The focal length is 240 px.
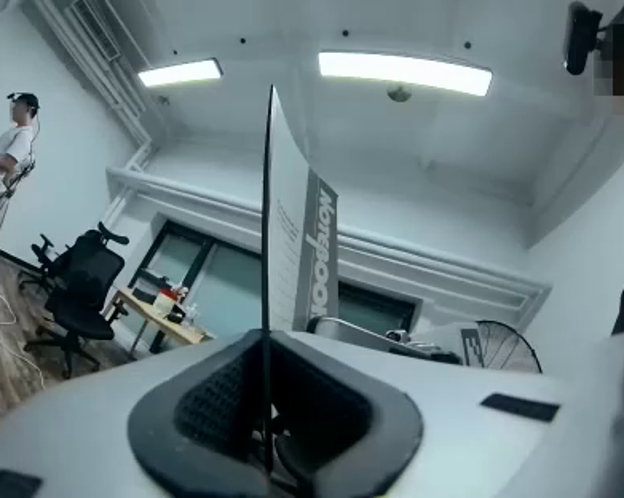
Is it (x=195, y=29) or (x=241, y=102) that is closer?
(x=195, y=29)

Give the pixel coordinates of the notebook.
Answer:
(315, 249)

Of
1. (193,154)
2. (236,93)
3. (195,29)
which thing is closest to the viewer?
(195,29)

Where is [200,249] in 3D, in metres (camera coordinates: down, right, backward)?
(0.044, -1.554, -3.151)

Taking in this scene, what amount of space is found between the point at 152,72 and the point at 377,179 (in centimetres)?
288.4

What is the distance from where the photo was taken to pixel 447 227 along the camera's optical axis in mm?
2528

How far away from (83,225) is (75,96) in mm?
1964

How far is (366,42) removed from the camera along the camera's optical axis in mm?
1688

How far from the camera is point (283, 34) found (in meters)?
1.733

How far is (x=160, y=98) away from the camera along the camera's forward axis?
2.369 m

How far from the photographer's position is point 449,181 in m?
2.717

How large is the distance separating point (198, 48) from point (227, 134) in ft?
4.741

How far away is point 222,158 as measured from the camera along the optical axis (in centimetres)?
312.5

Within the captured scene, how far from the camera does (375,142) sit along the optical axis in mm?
2772

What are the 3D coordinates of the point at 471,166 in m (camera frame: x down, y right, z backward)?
(-0.905, 1.951, -2.617)

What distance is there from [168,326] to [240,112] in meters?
2.800

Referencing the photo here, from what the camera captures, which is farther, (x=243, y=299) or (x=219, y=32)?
(x=243, y=299)

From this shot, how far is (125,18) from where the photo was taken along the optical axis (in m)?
1.577
